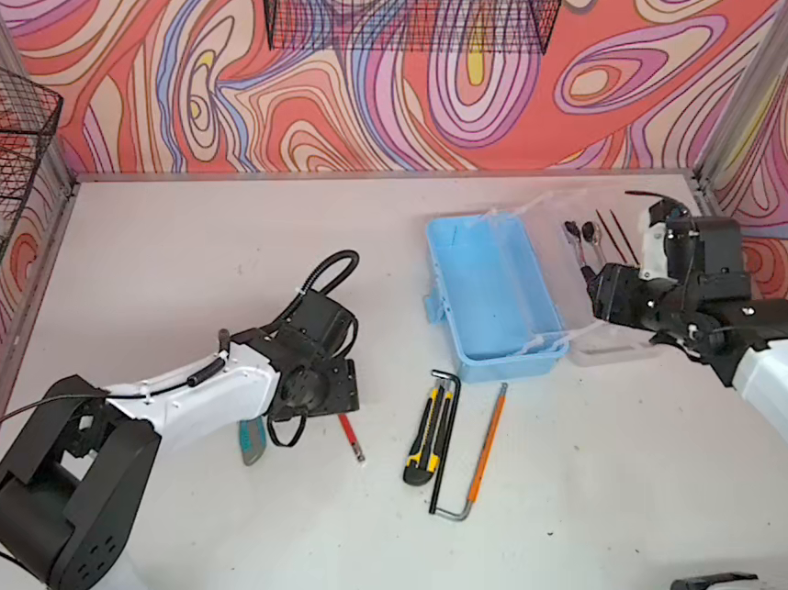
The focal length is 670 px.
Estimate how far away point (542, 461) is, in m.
0.904
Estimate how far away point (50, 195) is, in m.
1.233
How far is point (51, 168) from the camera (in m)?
1.215
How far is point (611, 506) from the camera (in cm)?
86.3
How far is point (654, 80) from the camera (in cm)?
114.5
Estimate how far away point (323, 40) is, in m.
1.078
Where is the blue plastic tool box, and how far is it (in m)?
(497, 317), 1.041 m
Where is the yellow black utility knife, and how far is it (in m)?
(424, 457), 0.887 m
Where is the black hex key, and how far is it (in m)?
(455, 403), 0.947 m
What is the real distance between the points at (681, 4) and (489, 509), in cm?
80.2
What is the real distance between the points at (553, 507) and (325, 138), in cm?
70.9
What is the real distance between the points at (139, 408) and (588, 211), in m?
0.776
